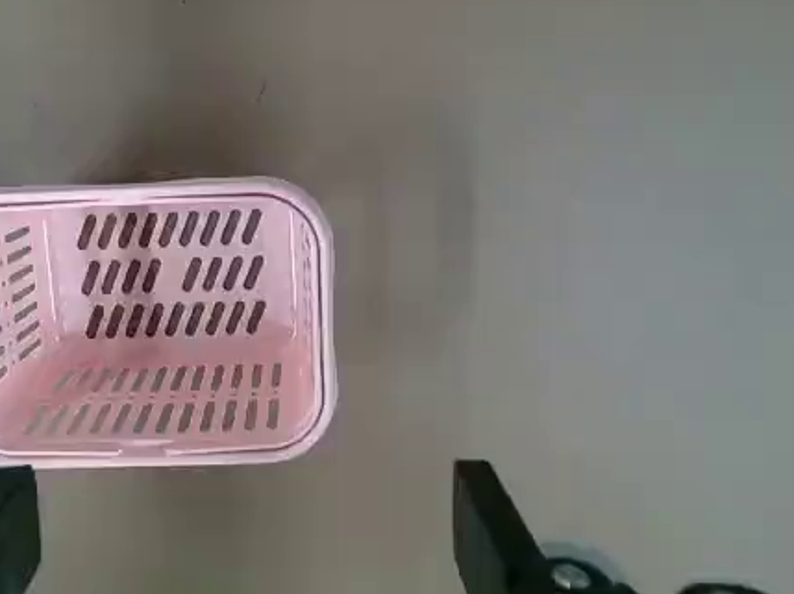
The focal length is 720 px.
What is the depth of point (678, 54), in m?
0.59
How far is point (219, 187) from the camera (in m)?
0.47
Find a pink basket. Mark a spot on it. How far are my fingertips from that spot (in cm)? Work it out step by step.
Where the fingertips would meet: at (251, 467), depth ≈ 15.6 cm
Pink basket: at (126, 324), depth ≈ 64.3 cm
Forward = object depth - fingertip depth = 64.3 - 15.6 = 48.7 cm
Right of the fingertips ≈ -13.9 cm
Down from the fingertips ≈ 4.3 cm
Total distance = √(forward² + right² + down²) = √(48.7² + (-13.9)² + 4.3²) = 50.8 cm
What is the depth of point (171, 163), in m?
0.62
